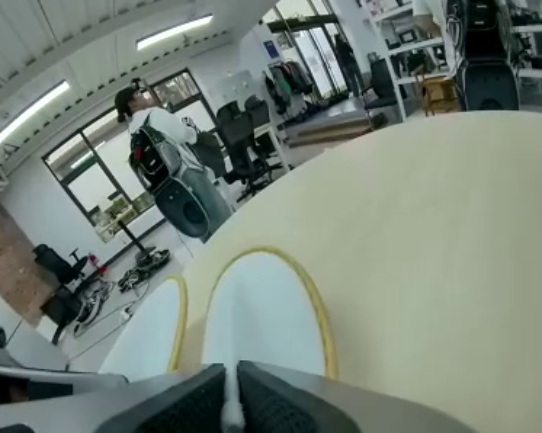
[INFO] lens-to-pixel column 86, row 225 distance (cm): 344
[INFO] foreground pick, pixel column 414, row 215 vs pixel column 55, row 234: pixel column 414, row 215
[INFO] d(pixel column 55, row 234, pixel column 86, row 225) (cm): 65
